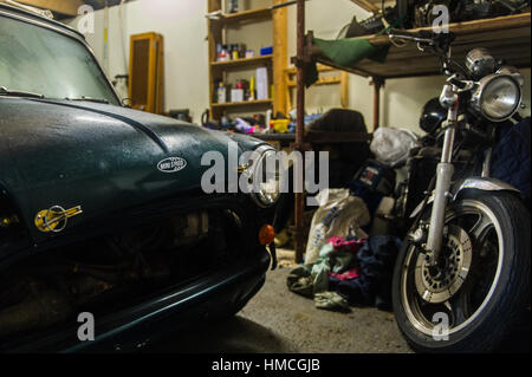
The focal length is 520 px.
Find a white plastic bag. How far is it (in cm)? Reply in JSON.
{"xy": [336, 220], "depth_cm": 296.9}
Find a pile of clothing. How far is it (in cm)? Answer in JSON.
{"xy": [349, 273], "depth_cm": 267.0}
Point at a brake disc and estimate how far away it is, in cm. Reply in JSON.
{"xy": [446, 270], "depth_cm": 202.6}
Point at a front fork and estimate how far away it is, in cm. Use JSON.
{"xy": [443, 175], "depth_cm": 203.0}
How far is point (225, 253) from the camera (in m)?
1.94
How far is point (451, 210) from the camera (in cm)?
207.9
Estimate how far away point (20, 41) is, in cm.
198.8
